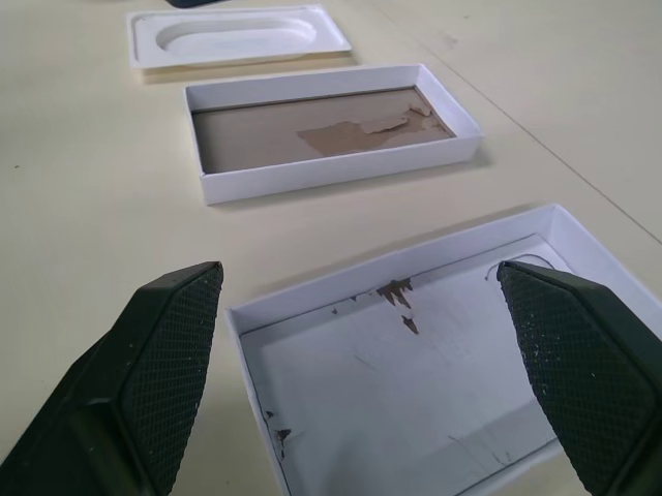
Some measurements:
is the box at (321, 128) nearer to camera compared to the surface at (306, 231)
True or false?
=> false
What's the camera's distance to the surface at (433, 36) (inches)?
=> 15.7 inches
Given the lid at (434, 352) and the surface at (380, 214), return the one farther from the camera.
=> the surface at (380, 214)
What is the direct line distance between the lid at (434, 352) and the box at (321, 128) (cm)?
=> 17.5 centimeters
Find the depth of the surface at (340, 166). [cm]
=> 24.4 centimeters
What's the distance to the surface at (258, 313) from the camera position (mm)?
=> 190 millimeters
